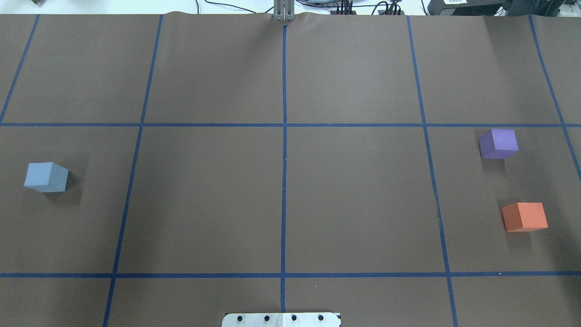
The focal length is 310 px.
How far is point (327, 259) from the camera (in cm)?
77.0
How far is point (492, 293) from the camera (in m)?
0.753
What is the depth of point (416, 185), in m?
0.845
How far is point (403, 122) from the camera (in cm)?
90.7
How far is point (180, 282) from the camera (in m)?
0.750
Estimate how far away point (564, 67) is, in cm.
98.0
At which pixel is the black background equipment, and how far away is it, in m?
(512, 8), 1.147 m
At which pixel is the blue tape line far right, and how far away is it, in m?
(568, 140), 0.896 m
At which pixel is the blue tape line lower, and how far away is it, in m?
(2, 274), 0.743 m
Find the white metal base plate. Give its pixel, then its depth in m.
(284, 319), 0.705 m
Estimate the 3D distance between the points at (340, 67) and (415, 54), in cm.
24.1
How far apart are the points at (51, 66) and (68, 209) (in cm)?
46.8
